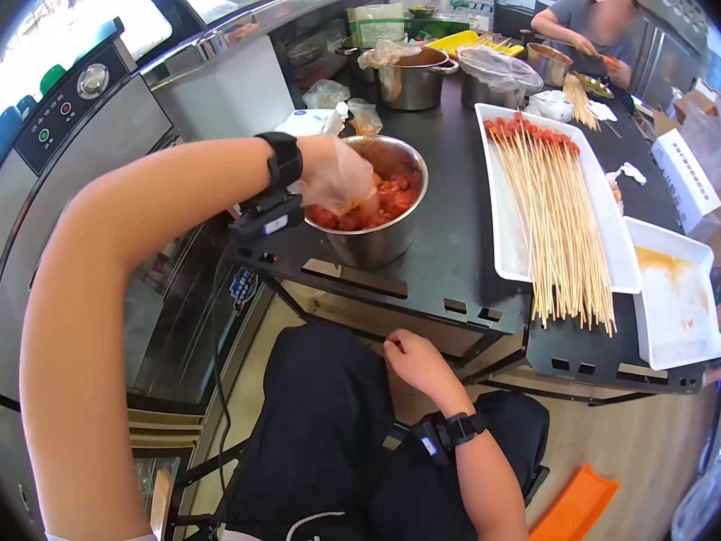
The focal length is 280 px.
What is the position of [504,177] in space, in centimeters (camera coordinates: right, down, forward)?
(23.9, -15.6, 40.0)

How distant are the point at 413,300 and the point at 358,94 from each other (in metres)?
0.629

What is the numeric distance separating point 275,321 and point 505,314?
662mm

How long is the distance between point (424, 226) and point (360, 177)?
0.545 ft

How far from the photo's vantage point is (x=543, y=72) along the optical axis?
53.6 centimetres

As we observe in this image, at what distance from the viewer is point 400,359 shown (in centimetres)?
33.5

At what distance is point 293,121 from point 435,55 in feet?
1.165

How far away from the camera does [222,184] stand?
0.576 feet

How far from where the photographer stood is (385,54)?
1.391 ft

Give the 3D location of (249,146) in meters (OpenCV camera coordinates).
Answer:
(-0.083, -0.092, 0.180)

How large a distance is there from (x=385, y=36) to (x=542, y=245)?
61.5cm

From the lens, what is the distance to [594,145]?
0.440 meters

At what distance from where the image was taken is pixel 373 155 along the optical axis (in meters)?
0.357

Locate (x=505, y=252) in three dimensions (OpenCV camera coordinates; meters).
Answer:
(0.201, -0.025, 0.348)

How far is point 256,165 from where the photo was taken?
0.603 feet

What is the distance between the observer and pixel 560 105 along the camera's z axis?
0.426 m

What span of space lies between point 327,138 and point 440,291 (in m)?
0.230

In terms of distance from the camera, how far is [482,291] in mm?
337
